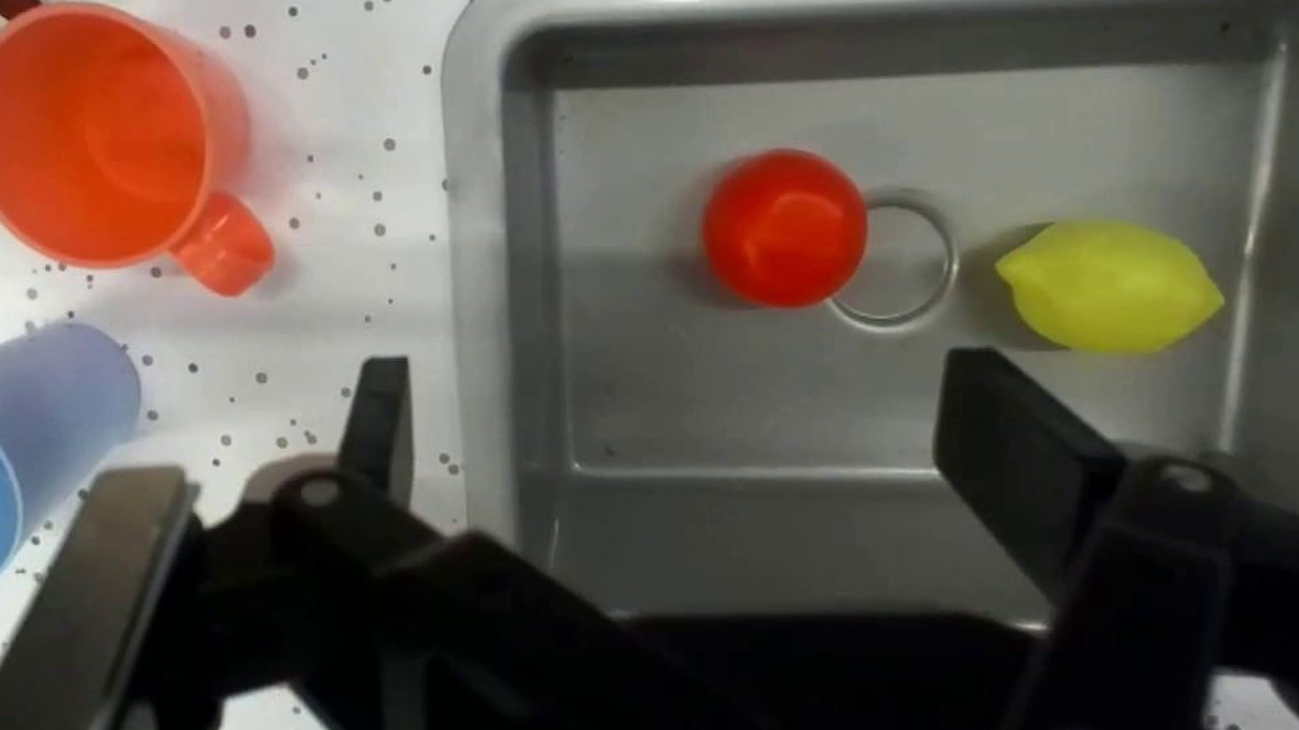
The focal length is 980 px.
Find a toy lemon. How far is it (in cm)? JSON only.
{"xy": [1111, 287], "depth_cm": 25.5}
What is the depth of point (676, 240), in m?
0.301
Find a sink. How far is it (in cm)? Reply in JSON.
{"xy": [481, 197], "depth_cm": 24.7}
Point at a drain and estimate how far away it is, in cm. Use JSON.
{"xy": [903, 261], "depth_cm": 29.4}
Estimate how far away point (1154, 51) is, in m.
0.274
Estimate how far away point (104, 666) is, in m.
0.086
